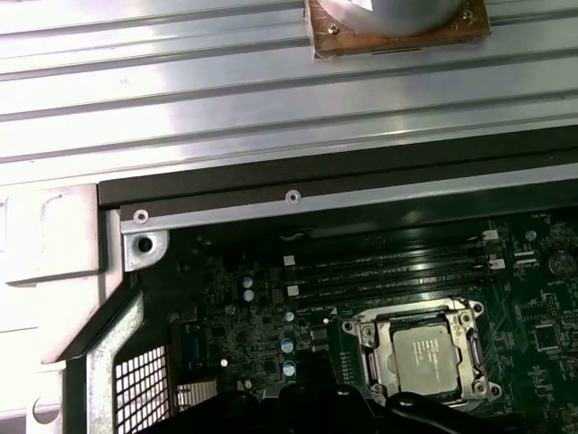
Measure how far point (344, 178) and the cpu cover at pixel (369, 347) are from each other.
About 168mm.

Which is more close to camera, the cpu cover at pixel (369, 347) or point (135, 57)?
Looks like the cpu cover at pixel (369, 347).

Based on this photo, what's the distance between point (534, 208) and point (84, 23)?
Somewhere around 416mm.

Which is nearest the camera out of point (84, 23) and point (95, 327)?
Point (95, 327) is the nearer one.

how far away is point (536, 310) from the camera in this shot
Looks like 255mm.

